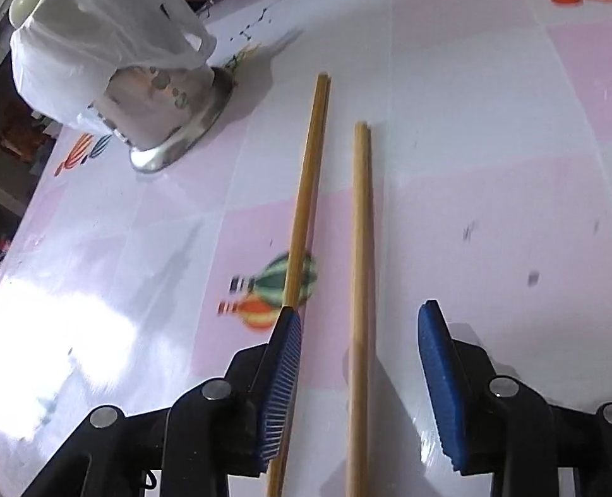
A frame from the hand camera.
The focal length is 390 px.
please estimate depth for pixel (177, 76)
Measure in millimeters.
259mm
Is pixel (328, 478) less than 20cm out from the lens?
yep
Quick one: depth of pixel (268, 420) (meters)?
0.080m
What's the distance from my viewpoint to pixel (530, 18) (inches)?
7.1in
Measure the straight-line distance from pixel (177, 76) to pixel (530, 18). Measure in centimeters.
25.0cm
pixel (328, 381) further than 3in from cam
yep
